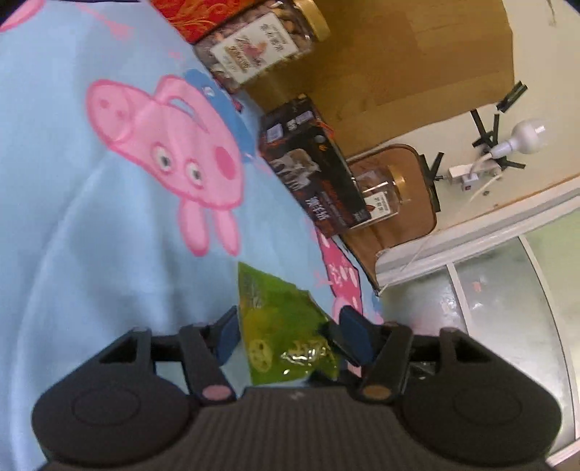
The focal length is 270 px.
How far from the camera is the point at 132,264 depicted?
114 mm

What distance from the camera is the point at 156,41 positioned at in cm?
17.3

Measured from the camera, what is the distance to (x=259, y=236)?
0.240 meters

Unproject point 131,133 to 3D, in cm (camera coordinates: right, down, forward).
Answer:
(-10.1, -7.0, 13.1)

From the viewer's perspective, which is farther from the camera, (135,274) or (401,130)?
(401,130)

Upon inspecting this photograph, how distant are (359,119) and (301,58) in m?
0.171

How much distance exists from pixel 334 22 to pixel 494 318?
0.795 m

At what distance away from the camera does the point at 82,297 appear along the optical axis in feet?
0.274

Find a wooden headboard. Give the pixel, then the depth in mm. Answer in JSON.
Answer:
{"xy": [399, 54], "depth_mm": 363}

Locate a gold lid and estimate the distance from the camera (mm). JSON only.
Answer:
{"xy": [313, 19], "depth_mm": 231}

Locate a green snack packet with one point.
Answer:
(281, 325)

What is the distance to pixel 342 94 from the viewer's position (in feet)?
1.440

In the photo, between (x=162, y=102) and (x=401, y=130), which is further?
(x=401, y=130)

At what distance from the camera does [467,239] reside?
0.730 metres

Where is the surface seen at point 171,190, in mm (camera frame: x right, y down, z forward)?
(-78, -37, 154)

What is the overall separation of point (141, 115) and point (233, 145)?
0.117m

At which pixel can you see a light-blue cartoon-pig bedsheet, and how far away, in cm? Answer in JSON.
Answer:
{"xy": [108, 218], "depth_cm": 10.6}

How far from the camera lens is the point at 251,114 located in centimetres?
33.9

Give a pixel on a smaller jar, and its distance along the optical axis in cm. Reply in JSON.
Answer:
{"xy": [381, 191], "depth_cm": 50.2}

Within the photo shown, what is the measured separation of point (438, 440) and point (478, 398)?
0.72 inches

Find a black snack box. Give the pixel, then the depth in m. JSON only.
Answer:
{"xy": [311, 170], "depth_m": 0.338}

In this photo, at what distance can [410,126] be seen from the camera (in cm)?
49.2

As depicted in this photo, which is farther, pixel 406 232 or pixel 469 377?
pixel 406 232
